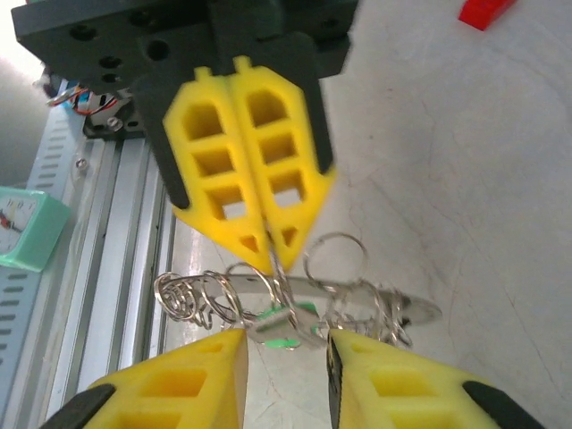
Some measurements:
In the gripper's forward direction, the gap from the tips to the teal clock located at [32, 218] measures 7.0 inches.
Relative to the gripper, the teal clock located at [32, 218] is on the left.
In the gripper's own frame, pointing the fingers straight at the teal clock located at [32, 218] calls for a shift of 7.9 inches left and 2.0 inches down.
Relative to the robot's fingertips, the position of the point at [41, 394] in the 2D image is lower.
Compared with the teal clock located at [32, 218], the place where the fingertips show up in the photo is lower.
